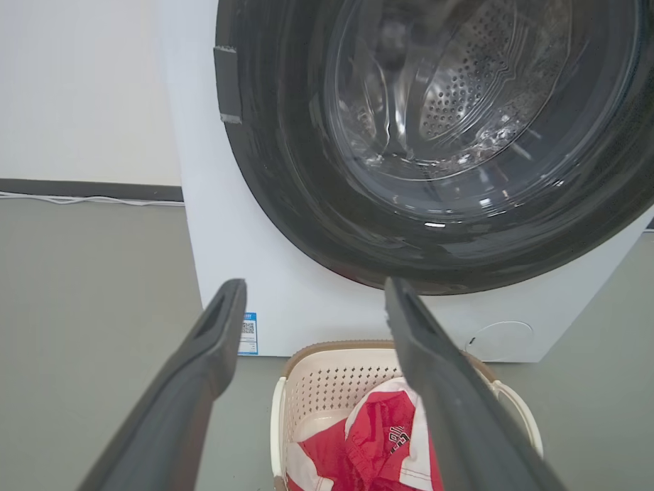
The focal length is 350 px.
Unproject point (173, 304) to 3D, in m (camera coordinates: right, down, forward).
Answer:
(-0.316, 0.121, 0.712)

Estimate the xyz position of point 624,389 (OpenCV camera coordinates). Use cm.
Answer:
(56.1, 27.3, 64.8)

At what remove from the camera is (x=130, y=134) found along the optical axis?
0.945 metres

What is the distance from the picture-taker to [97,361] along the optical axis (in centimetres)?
59.9

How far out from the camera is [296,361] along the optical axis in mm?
470

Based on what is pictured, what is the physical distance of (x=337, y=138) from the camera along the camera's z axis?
1.277 ft

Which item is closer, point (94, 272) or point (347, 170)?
point (347, 170)

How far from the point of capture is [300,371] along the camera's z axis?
0.483 m

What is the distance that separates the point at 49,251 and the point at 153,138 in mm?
389

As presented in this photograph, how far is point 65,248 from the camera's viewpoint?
0.820 meters

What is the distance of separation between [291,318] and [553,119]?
438 mm

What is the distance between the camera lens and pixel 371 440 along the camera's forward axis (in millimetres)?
449

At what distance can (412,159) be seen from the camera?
0.429 metres

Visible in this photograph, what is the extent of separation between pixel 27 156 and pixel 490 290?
124.8 cm

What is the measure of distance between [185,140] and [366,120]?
0.201 metres

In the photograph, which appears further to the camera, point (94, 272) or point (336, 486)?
point (94, 272)

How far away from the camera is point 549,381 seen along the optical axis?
651 mm

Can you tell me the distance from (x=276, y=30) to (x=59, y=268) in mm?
776

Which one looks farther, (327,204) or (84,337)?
(84,337)

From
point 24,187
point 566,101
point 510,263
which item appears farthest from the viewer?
point 24,187

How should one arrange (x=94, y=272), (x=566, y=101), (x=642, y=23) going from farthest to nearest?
(x=94, y=272)
(x=566, y=101)
(x=642, y=23)

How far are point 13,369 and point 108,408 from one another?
0.671ft

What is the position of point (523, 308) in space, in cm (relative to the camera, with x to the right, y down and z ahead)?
(31.3, 10.0, 55.7)
